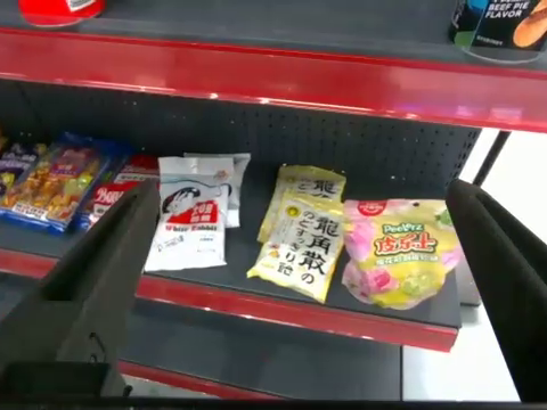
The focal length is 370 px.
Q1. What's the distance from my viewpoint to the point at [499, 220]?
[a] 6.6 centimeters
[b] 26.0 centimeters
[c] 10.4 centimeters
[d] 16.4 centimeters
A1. c

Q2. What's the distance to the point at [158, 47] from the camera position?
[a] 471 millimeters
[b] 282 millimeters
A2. b

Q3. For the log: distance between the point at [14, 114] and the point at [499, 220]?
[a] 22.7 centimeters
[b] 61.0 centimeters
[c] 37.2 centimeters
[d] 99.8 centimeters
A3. d

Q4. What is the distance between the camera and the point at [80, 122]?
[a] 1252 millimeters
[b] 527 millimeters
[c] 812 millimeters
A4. c

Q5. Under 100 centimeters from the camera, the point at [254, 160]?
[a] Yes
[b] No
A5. a

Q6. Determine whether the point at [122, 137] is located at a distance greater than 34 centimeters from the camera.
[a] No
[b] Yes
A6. b

